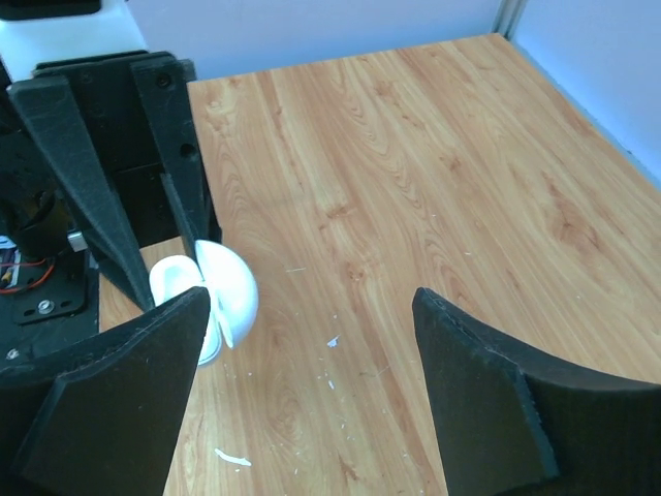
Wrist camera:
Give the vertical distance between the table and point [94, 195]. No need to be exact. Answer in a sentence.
Its height is 26 cm.
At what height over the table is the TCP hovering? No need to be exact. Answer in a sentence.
The tips are 26 cm up.
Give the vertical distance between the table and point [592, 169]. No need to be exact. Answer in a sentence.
It's 0 cm up.
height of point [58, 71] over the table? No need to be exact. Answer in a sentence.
It's 29 cm up.
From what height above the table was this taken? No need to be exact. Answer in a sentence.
It's 39 cm up.
